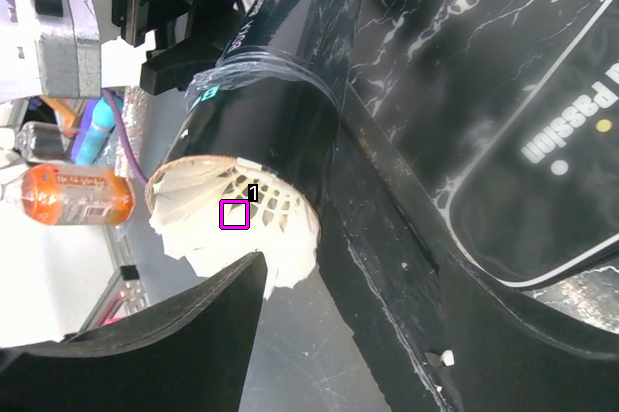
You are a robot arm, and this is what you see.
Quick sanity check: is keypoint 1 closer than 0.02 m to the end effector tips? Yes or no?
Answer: No.
